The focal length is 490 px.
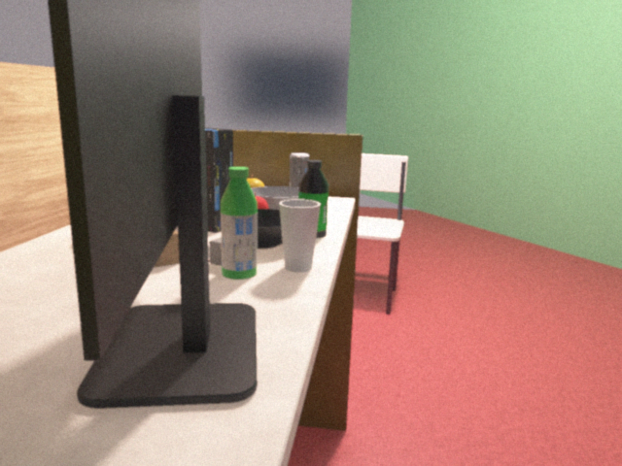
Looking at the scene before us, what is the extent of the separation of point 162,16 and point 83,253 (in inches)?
10.87

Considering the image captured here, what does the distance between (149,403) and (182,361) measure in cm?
6.8

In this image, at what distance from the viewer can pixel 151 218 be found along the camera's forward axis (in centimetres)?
37.6

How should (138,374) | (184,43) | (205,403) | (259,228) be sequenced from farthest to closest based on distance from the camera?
(259,228)
(184,43)
(138,374)
(205,403)

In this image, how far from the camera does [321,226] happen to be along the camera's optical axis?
1.03 meters

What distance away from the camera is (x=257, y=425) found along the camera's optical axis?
437 mm

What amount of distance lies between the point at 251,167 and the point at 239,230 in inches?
33.90

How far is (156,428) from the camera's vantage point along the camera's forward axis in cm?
42.9

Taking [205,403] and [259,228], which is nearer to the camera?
[205,403]

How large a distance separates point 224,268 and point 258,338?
8.72 inches

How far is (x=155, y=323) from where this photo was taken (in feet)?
1.98

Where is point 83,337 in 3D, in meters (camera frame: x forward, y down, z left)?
(0.245, 0.052, 0.113)

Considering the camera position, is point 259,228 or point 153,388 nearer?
point 153,388

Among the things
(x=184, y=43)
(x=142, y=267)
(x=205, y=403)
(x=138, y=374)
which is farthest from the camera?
(x=184, y=43)

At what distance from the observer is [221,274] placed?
2.649 feet

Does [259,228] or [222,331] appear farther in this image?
[259,228]

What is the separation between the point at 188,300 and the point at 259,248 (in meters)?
0.42

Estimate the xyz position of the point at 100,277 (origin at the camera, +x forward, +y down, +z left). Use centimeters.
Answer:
(25.0, 2.2, 10.6)

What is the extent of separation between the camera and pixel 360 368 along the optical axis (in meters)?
2.22

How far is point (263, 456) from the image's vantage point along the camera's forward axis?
1.311 feet

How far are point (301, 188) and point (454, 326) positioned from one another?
192.7cm

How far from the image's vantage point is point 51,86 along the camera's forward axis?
114.5cm

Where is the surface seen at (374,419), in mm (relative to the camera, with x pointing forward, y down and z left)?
(1867, 706, -240)
